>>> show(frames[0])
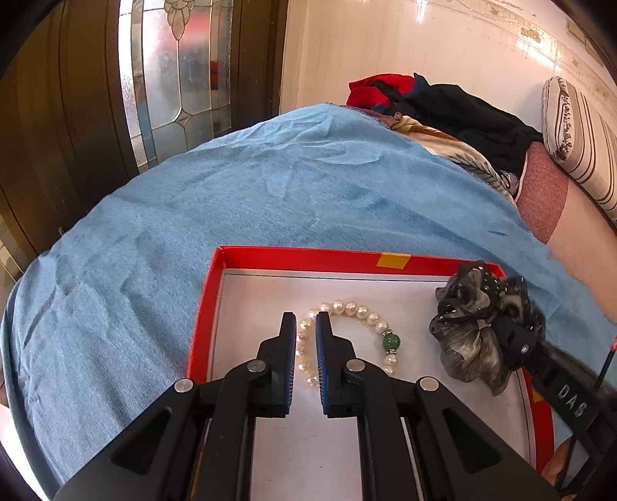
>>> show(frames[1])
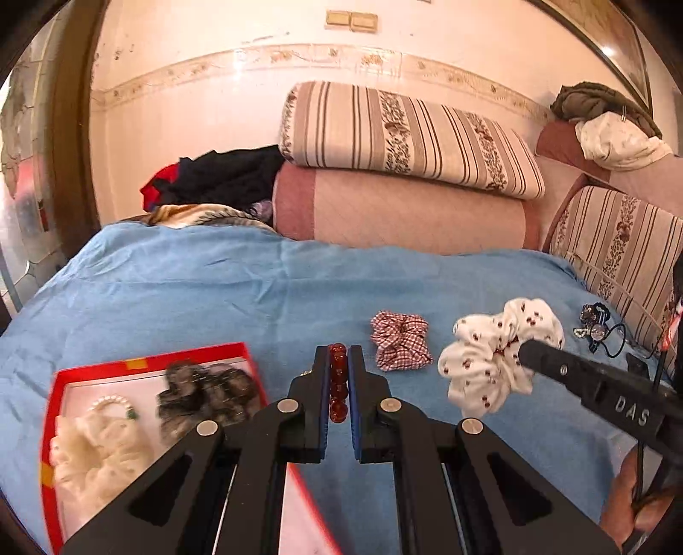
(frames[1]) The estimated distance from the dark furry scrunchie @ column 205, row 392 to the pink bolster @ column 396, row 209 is 57.2 cm.
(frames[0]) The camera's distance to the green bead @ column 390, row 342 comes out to 14.1 cm.
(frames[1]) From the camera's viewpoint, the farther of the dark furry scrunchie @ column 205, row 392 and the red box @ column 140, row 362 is the red box.
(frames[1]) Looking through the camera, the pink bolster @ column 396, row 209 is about 61.9 cm away.
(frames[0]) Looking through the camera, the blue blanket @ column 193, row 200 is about 23.7 cm away.
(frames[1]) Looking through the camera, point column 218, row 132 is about 73.6 cm away.
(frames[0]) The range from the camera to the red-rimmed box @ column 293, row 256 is 16.9 cm.
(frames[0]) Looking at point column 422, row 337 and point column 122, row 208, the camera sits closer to point column 422, row 337.
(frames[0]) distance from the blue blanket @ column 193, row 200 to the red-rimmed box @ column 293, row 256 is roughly 14.9 cm
